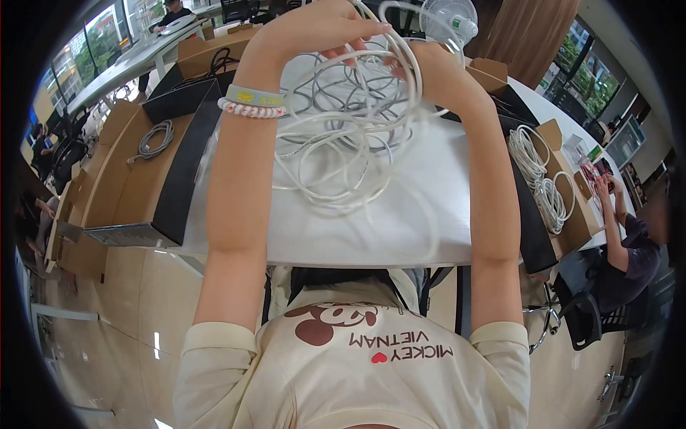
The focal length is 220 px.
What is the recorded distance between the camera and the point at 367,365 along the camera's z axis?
19.1 cm

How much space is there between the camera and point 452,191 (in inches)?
13.73

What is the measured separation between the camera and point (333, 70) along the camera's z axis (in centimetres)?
50.8

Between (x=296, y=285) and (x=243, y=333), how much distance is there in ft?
0.650

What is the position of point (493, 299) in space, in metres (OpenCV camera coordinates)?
(0.178, 0.100, 0.212)

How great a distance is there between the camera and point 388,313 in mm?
257

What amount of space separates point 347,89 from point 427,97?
324mm

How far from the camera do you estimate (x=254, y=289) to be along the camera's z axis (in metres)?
0.216

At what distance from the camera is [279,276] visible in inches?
17.57

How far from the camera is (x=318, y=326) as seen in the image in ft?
0.718

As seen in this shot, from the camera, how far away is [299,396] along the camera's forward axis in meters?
0.144

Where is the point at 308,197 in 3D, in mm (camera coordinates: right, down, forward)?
(-55, -29, 306)

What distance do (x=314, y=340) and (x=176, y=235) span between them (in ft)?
0.780

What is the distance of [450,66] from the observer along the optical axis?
0.158m

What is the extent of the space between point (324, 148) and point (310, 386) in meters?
0.338

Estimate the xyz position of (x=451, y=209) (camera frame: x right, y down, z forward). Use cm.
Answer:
(17.0, -1.3, 33.2)
